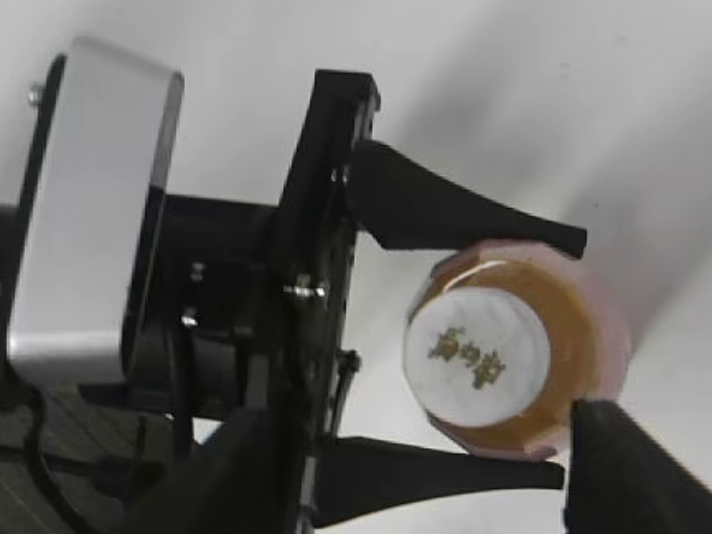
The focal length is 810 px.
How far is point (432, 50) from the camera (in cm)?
40.5
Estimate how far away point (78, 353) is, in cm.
16.6
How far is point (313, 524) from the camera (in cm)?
22.0
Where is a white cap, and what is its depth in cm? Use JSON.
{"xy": [477, 341], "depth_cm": 16.8}
